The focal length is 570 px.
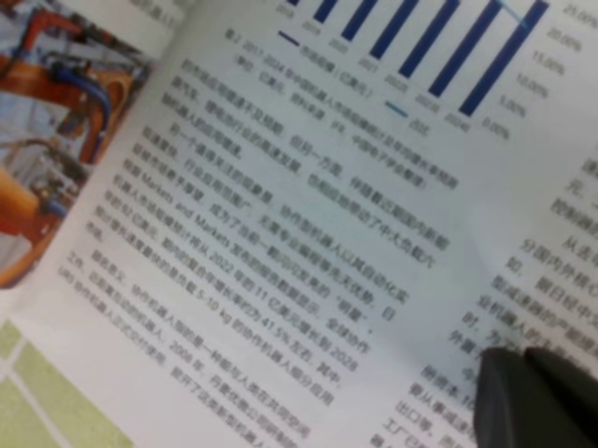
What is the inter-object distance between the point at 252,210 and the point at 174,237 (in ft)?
0.074

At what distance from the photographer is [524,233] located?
121 mm

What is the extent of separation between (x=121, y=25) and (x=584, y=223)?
0.347 ft

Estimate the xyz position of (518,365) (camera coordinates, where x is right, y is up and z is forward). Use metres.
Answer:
(0.038, -0.020, 0.095)

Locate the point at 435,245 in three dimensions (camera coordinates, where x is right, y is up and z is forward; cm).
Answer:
(3.3, -0.1, 12.7)

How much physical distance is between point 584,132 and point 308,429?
89 millimetres

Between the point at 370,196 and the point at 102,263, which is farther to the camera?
the point at 102,263

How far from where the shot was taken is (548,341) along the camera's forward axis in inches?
4.72

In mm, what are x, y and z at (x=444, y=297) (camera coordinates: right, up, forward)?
(34, -12, 126)

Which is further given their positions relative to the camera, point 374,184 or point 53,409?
point 53,409

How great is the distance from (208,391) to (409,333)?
0.052 meters

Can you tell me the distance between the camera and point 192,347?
0.144 metres

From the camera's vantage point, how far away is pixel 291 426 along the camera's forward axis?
13.6 cm

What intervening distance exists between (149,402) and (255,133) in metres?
0.074

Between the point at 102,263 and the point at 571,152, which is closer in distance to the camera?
the point at 571,152

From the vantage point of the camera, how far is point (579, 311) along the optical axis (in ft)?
0.387

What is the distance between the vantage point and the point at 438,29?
0.127m

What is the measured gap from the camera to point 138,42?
12.8 centimetres

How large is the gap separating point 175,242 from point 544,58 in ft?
0.311

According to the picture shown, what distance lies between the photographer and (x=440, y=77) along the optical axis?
0.127m

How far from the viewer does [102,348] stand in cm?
15.2
